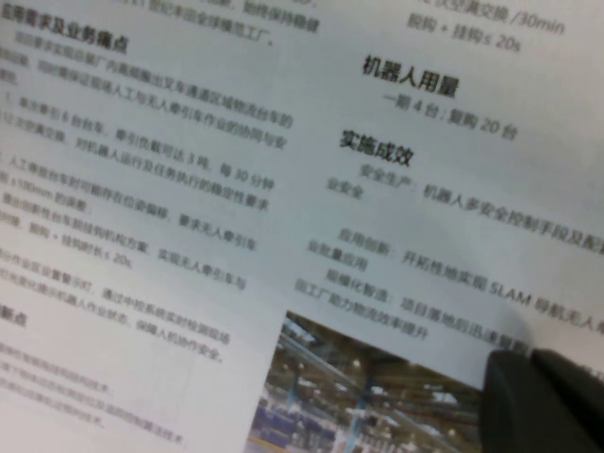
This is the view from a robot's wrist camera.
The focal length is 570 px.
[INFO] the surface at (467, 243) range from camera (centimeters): 12.8
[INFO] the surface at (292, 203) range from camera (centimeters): 13.5
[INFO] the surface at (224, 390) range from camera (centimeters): 14.8
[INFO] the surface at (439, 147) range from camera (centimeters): 12.6
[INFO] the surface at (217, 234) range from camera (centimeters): 14.2
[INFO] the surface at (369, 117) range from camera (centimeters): 12.8
